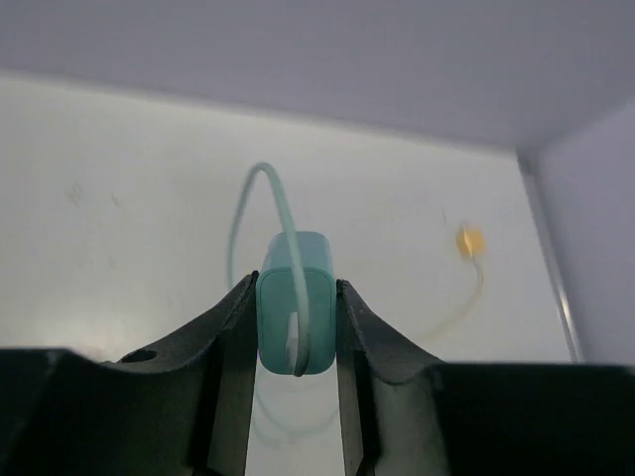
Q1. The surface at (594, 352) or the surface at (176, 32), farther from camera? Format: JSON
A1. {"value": "surface at (594, 352)"}

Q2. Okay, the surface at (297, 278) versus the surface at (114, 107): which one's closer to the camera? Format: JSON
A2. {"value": "surface at (297, 278)"}

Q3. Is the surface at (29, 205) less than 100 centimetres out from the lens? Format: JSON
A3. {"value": true}

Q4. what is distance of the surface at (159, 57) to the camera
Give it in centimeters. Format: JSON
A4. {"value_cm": 50.7}

